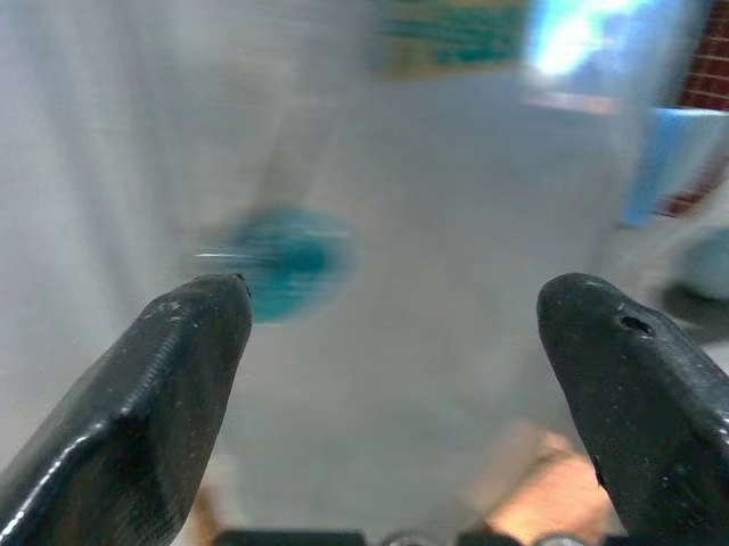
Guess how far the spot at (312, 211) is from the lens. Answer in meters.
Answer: Close to 0.24 meters.
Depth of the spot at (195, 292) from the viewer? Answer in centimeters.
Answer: I'd estimate 8 centimeters.
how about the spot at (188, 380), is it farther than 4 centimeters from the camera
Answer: Yes
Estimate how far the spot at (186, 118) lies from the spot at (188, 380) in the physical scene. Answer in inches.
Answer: approx 6 inches
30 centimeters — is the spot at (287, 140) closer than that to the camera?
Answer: Yes
